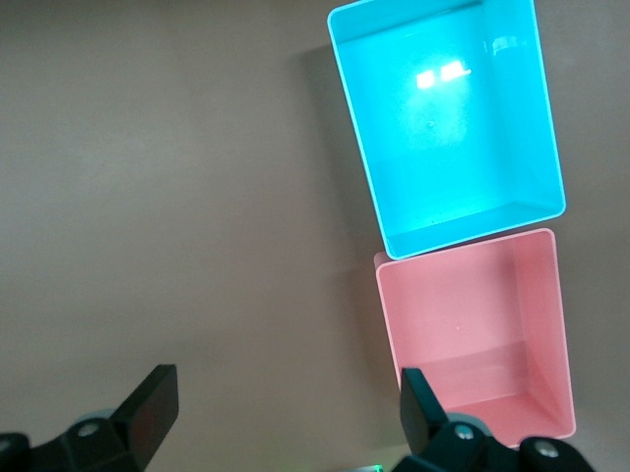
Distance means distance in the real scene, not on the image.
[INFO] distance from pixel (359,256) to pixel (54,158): 49.7 centimetres
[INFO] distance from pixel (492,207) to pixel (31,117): 71.9 centimetres
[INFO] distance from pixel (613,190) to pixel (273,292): 55.1 centimetres
